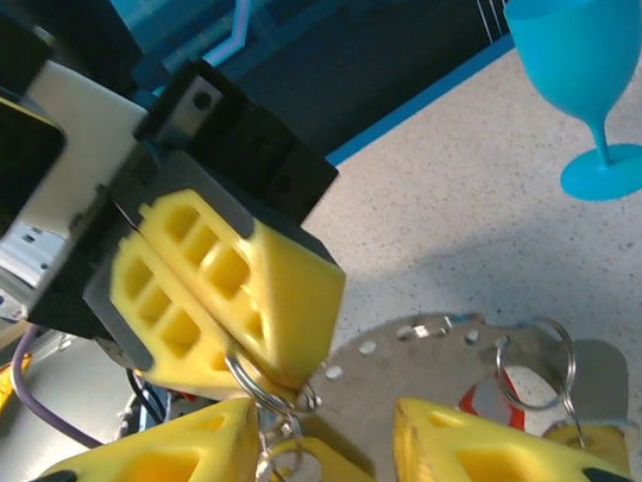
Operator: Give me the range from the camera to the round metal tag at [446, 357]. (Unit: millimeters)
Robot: It's roughly 110 millimeters from the lens.
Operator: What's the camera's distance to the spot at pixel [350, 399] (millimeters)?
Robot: 108 millimeters, roughly.
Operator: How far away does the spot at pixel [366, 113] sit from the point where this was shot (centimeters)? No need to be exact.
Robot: That's 74 centimeters.
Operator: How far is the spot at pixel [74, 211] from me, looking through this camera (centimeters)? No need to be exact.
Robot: Somewhere near 15 centimeters.
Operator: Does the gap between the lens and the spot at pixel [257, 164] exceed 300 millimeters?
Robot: No.
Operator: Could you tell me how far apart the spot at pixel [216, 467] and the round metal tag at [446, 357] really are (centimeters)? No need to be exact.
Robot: About 6 centimeters apart.
